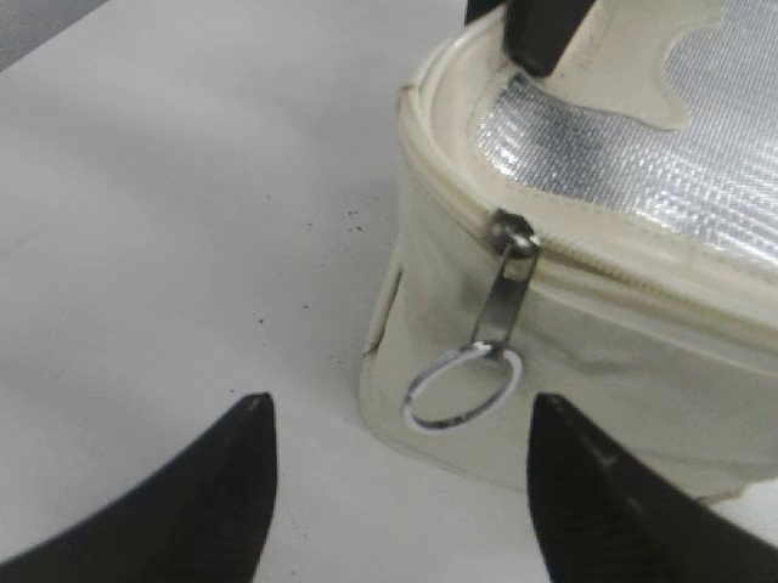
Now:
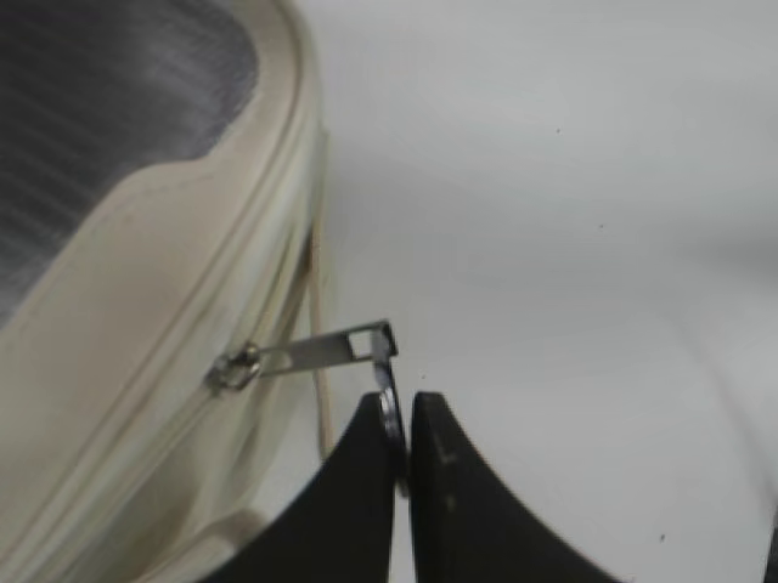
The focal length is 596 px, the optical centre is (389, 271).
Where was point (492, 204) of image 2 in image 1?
out of view
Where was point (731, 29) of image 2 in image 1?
out of view
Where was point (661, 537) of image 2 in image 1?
out of view
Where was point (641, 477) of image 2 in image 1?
out of view
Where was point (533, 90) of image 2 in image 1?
out of view
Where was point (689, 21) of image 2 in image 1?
out of view
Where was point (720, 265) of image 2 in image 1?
out of view
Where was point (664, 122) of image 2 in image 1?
out of view
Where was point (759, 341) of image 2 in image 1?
out of view
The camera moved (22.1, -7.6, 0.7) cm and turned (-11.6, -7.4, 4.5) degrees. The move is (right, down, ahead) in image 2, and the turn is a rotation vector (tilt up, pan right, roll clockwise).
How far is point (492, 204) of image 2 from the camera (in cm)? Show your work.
Same point in image 1: out of view, so can't triangulate
Depth: about 28.6 cm
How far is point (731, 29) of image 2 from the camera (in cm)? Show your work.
Same point in image 1: out of view, so can't triangulate
Depth: about 31.1 cm
